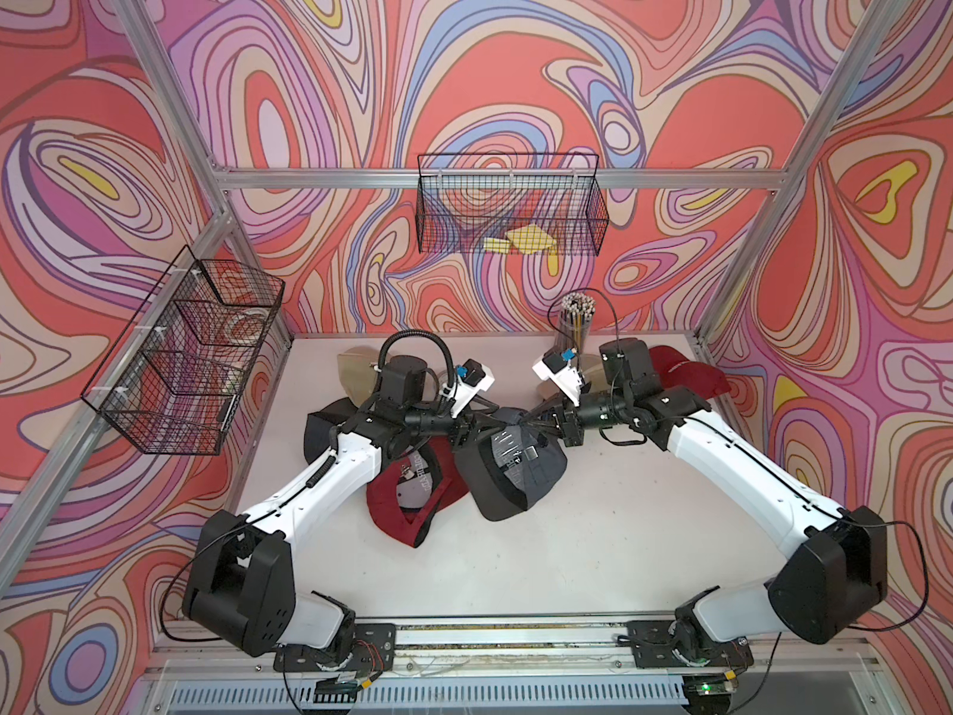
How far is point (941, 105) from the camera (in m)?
0.622
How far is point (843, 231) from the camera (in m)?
0.793
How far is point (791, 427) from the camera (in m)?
0.926
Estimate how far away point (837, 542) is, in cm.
46.9
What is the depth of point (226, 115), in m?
0.830
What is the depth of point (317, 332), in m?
1.258
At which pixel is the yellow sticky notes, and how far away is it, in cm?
(529, 238), 92.5 cm
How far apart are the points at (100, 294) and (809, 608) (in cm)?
98.0
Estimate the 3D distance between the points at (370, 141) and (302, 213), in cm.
23.5
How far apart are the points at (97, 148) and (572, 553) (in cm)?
103.8
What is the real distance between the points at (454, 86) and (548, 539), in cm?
88.9
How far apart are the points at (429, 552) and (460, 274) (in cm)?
66.9
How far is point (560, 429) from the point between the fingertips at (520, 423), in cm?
7.0
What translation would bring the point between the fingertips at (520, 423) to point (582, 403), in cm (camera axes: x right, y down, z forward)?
8.9, -3.8, -6.0
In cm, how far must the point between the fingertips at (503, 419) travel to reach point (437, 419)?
12.9
